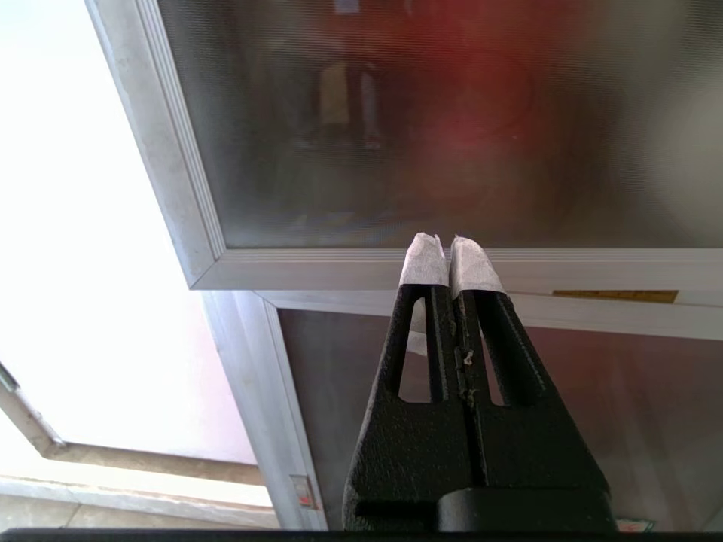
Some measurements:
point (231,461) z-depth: 42 in.
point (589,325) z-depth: 14 in.
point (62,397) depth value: 40 in.
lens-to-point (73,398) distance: 40 in.
